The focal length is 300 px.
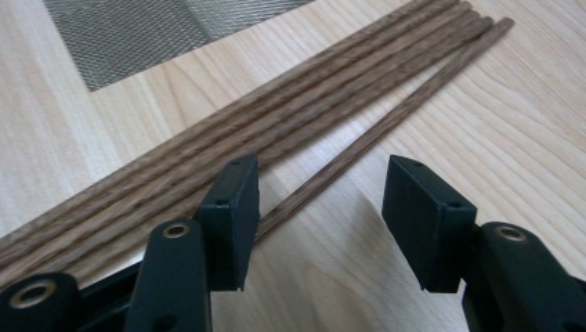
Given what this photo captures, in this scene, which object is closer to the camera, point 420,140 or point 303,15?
point 420,140

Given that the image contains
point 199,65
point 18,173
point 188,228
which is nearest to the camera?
point 188,228

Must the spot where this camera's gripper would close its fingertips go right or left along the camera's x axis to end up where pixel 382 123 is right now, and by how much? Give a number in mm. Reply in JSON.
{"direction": "right", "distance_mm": 30}

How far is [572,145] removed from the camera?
0.434ft

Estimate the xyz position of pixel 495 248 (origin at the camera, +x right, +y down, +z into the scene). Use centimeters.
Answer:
(4.1, 1.7, 6.0)

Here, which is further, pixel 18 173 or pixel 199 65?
pixel 199 65

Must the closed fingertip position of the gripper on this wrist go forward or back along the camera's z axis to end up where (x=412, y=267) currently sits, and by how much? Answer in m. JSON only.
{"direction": "back", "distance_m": 0.034}

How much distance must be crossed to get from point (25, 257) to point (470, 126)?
0.572 feet

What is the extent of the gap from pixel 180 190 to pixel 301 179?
0.044 metres

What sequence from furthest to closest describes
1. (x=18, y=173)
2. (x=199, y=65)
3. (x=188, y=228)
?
(x=199, y=65)
(x=18, y=173)
(x=188, y=228)

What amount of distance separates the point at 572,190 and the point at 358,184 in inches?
3.55

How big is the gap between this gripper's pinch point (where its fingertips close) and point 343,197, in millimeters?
12

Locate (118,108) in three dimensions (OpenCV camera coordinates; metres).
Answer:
(-0.071, -0.023, 0.122)

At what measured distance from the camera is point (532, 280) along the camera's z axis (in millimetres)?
52

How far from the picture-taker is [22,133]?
11.5 cm

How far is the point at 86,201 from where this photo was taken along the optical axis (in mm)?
103

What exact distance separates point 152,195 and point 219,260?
0.161 feet

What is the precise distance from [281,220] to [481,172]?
0.085 m

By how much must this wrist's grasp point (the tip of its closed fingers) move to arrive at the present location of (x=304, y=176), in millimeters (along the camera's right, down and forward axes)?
(-4, -2, 4)

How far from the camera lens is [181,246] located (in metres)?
0.060

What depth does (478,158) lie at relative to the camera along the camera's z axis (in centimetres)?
12.6

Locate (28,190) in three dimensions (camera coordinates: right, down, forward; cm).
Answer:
(-9.4, 0.9, 10.6)

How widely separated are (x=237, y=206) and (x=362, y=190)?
0.061m

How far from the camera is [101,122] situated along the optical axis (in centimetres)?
11.9

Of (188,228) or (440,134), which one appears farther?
(440,134)

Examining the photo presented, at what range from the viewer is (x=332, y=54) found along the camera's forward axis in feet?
0.445

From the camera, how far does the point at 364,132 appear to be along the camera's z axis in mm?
127
